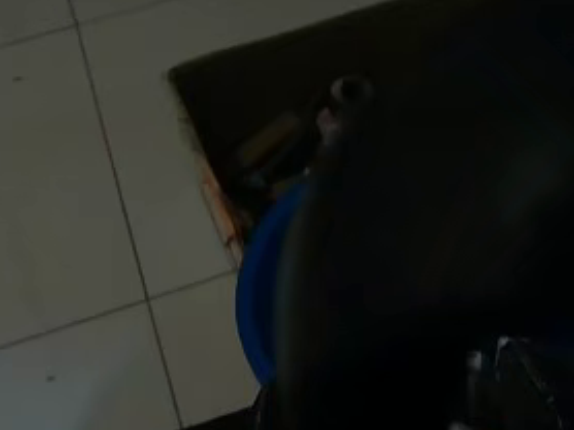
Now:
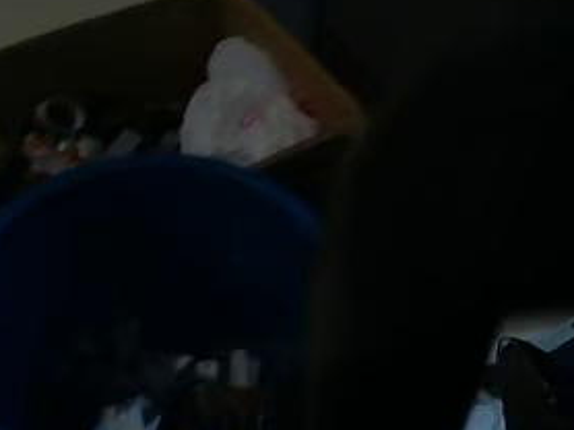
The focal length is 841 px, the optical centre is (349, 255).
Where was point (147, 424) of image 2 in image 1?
hidden
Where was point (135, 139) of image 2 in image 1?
hidden
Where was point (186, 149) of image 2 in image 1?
hidden
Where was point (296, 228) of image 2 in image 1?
out of view
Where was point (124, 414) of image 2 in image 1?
hidden
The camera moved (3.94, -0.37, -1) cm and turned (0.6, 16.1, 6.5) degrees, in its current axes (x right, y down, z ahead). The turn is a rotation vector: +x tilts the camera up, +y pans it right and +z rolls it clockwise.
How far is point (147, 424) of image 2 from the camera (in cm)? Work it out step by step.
In image 1: hidden, so can't triangulate
Depth ≈ 70.5 cm
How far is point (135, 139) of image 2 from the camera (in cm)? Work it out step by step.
In image 1: hidden, so can't triangulate
Depth ≈ 96.5 cm
